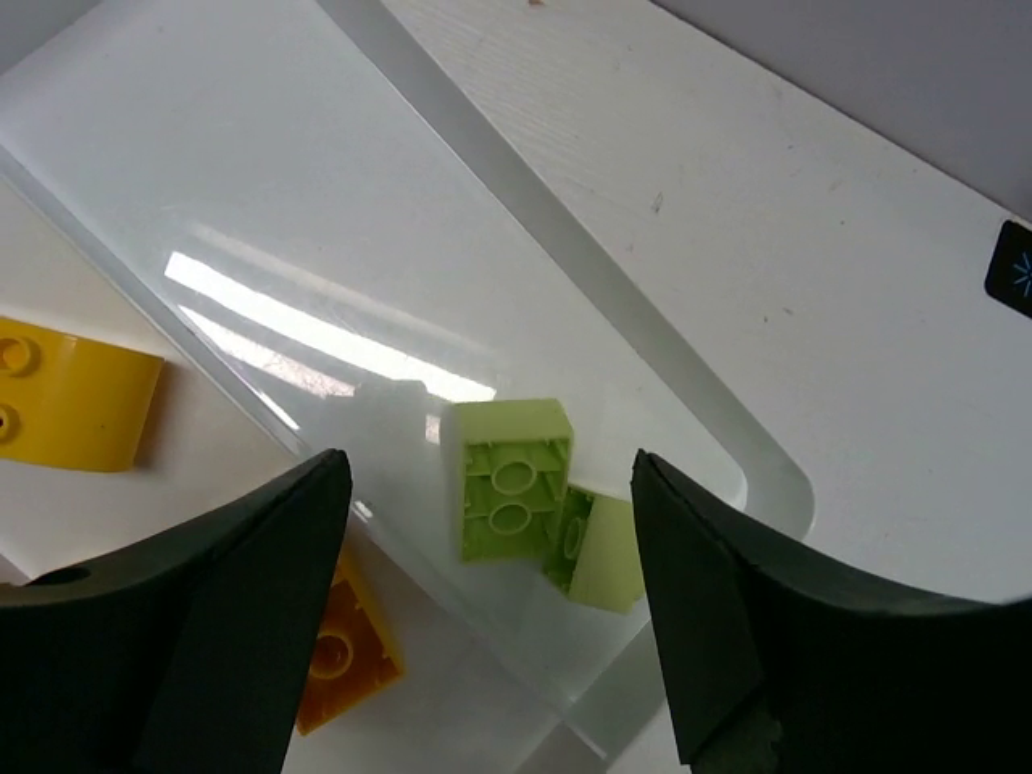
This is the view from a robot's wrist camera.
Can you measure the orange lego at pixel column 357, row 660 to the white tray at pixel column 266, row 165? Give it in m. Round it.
0.15 m

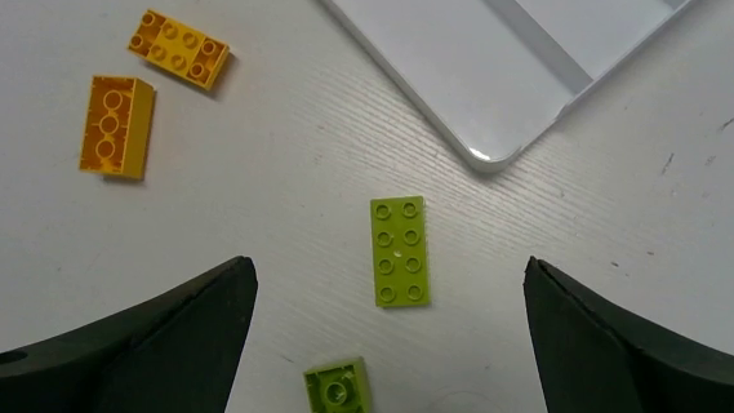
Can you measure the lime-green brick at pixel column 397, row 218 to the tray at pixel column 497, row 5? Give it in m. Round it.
0.15 m

